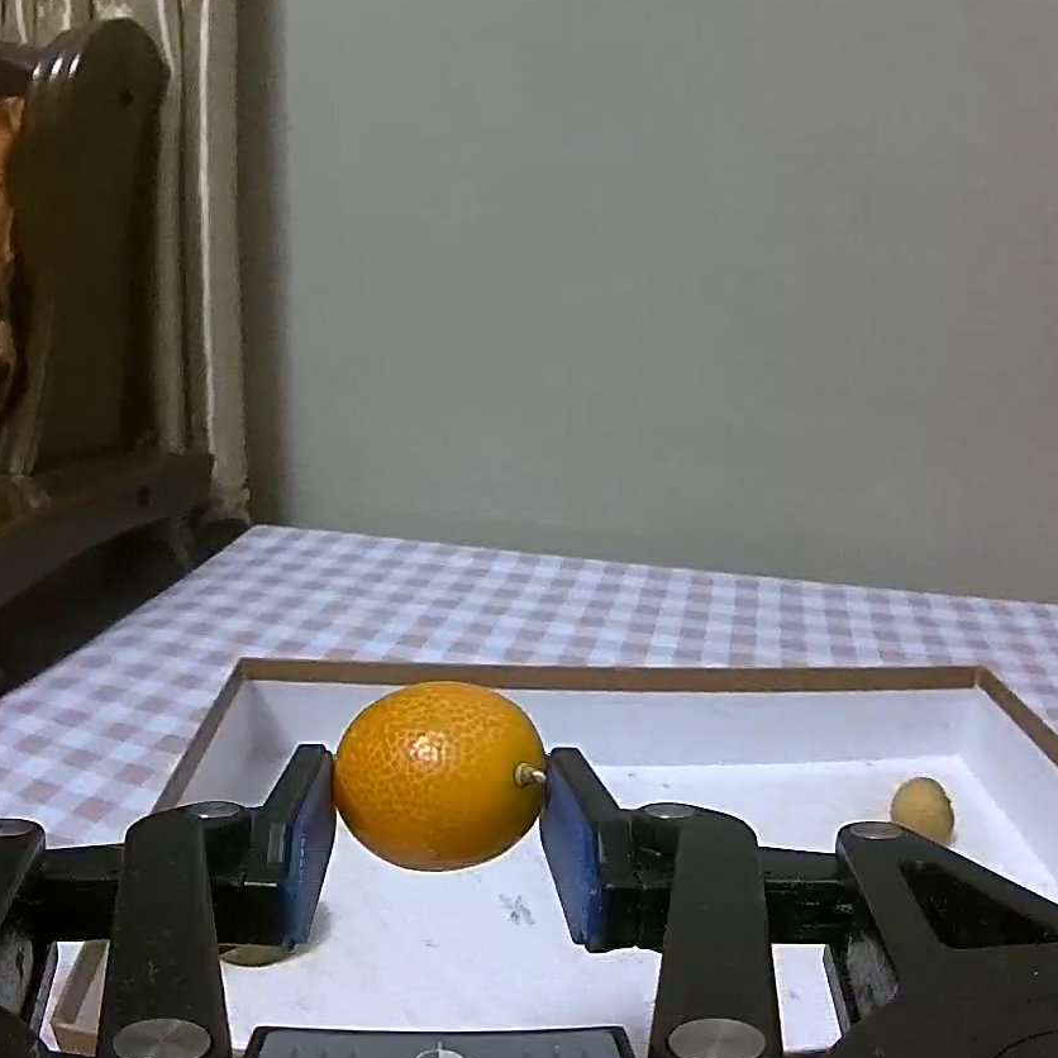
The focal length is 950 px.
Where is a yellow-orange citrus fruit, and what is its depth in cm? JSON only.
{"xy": [429, 789], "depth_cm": 13.5}
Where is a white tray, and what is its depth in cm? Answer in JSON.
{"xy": [802, 754], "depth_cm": 37.7}
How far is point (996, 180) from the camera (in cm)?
53.0
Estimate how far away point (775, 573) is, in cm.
66.0
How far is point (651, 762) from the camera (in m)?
0.38
